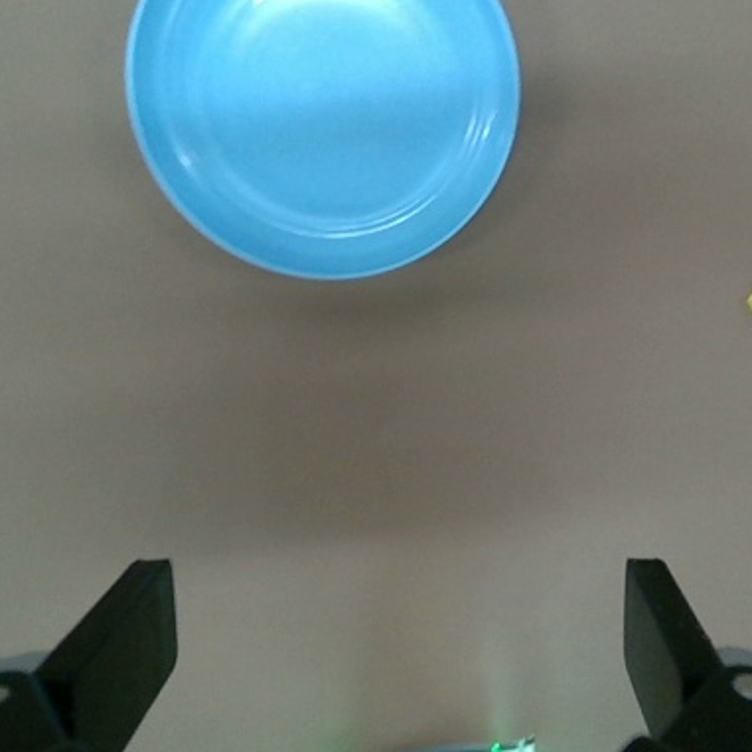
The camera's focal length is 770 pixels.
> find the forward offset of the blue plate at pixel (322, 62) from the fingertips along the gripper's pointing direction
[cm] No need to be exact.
25
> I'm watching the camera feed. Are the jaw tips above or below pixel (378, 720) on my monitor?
above
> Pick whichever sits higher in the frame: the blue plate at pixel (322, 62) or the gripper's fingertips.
the blue plate at pixel (322, 62)
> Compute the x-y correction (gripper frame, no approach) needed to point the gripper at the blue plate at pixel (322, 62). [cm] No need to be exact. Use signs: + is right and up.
-6, 16
